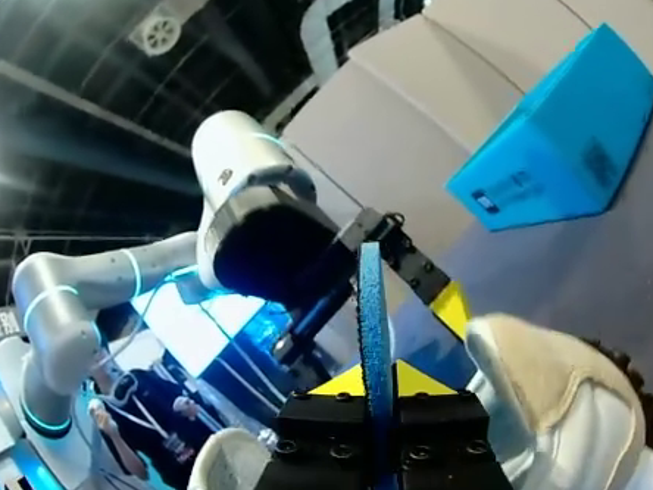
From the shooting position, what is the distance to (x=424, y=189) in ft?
5.687

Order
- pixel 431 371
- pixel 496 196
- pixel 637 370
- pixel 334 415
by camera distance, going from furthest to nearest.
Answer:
pixel 496 196
pixel 431 371
pixel 637 370
pixel 334 415

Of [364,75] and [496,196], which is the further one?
[364,75]

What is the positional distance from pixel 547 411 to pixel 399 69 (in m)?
2.015

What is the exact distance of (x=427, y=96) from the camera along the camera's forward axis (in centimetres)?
164.8

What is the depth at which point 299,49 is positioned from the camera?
4.727 metres

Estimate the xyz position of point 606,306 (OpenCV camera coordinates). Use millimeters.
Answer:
(208, 48, 159)

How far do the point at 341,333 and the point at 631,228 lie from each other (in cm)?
194.7

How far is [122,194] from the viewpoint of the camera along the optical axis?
14.541ft

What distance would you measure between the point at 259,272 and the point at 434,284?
0.368 ft

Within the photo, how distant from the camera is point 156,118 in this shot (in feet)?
13.090

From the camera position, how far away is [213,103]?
4.583 m

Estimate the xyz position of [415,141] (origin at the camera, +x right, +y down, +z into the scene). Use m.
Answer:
(0.507, -0.612, 1.700)

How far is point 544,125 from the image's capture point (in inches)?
9.49

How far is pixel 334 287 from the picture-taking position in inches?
8.84

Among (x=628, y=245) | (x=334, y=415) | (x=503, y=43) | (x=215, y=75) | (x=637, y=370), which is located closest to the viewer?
(x=334, y=415)

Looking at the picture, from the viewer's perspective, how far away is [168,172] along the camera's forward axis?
4934mm

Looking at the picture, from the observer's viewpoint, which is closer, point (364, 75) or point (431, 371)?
point (431, 371)

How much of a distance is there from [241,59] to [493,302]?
16.973ft

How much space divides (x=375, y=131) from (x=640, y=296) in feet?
5.881

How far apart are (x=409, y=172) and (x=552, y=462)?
71.33 inches

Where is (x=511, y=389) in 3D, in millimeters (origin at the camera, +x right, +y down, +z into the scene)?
(52, 43, 71)

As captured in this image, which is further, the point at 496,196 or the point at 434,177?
the point at 434,177
